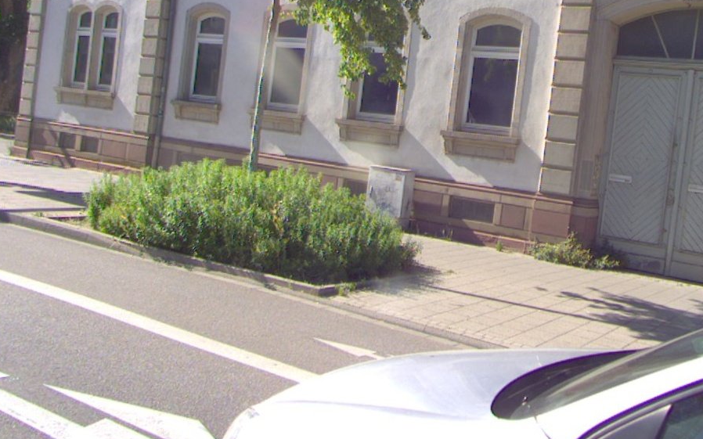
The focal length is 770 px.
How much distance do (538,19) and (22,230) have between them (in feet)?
26.9

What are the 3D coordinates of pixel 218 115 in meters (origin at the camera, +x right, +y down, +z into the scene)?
(-2.81, -2.18, 17.07)

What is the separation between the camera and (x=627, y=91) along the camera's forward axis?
11.9 m

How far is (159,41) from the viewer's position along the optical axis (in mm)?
17952

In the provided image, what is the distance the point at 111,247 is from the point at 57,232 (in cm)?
105

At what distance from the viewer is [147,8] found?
18.1 meters

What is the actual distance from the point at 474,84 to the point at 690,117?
3.82m

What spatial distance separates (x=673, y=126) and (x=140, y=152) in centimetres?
1185

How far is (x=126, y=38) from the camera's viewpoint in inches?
739

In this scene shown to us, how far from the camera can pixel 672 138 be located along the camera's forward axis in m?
11.5

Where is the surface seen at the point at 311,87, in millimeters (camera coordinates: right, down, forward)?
(-753, -2542, 15440)

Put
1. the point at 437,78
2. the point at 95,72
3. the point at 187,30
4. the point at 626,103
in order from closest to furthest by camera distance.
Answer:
1. the point at 626,103
2. the point at 437,78
3. the point at 187,30
4. the point at 95,72

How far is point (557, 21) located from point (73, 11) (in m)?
13.1

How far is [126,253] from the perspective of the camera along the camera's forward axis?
9735 mm

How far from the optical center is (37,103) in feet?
68.7

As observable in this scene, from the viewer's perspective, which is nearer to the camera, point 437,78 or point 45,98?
point 437,78

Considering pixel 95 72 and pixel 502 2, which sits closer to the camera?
pixel 502 2

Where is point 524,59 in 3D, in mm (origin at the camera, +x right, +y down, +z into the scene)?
(2891, -2574, 12528)

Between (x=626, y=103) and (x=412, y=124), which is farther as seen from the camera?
(x=412, y=124)

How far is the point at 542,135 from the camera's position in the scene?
1238 centimetres

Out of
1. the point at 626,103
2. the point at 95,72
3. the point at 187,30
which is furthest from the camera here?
the point at 95,72

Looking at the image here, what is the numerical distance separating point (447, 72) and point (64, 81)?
11188 mm

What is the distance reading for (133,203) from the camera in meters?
9.90
